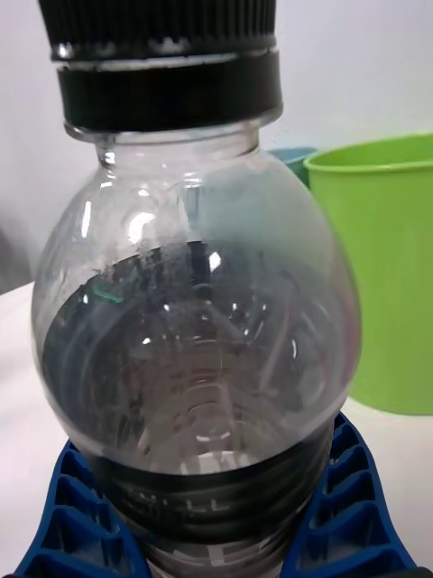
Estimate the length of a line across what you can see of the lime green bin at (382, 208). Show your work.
Actual span: about 26.2 cm
Edge pixels: (369, 144), (369, 404)
Span in the image = 404 - 144 = 260 px
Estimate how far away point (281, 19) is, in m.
0.392
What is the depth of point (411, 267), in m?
0.263
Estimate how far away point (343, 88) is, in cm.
38.1
